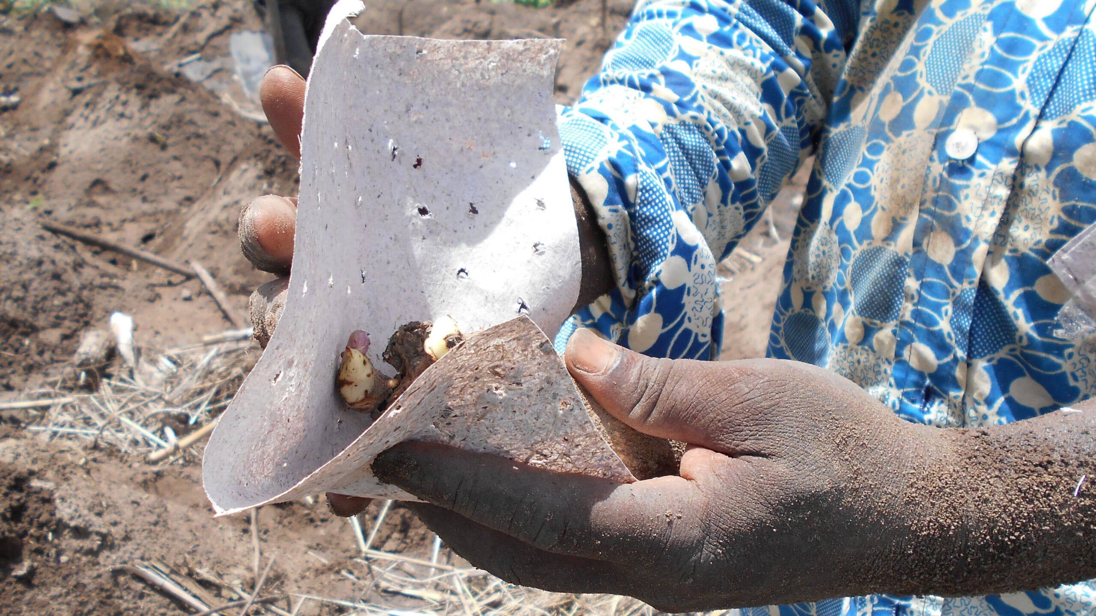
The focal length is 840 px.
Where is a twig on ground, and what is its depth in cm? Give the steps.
Location: (117, 248)
Endpoints: (38, 221), (193, 273)
Span in the image = sqrt((193 - 38)^2 + (273 - 221)^2) = 163 px
Physical span: about 12.0 cm
Depth = focal length * physical span / span in the image = 840 * 12.0 / 163 = 61.8 cm
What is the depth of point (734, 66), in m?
0.291
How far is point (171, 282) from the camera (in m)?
0.610
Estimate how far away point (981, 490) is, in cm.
22.0
